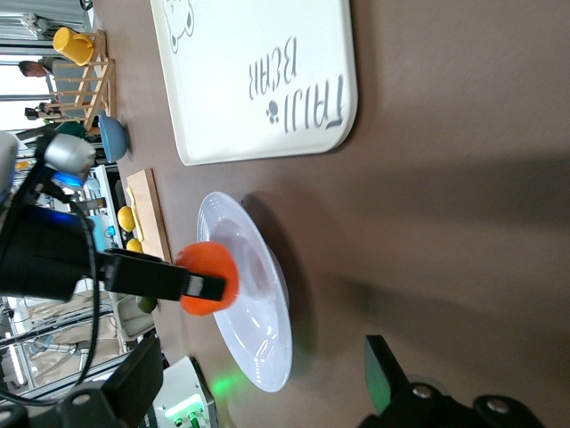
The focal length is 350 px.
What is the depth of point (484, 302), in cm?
17.3
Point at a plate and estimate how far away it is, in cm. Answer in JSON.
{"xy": [254, 325], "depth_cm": 41.1}
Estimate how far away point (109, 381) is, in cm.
11.5
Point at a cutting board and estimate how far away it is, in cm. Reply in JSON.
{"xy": [141, 182], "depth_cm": 84.5}
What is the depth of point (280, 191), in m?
0.32
